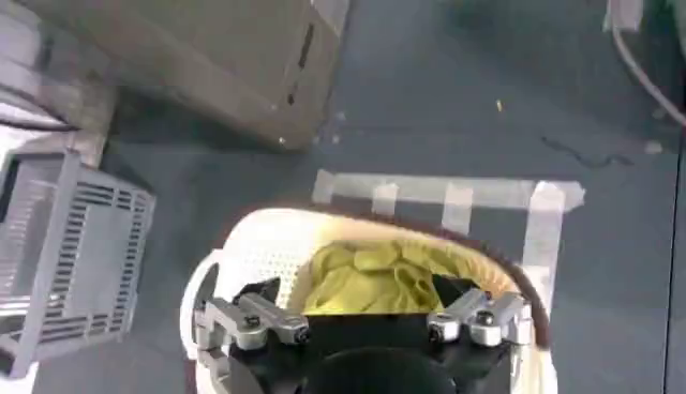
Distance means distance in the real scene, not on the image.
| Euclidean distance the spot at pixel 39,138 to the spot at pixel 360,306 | 44 in. |
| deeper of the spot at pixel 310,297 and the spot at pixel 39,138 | The spot at pixel 39,138. |
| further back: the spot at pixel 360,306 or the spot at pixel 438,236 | The spot at pixel 360,306. |
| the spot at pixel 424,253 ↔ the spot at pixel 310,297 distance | 9 in. |
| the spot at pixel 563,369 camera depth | 23 in. |
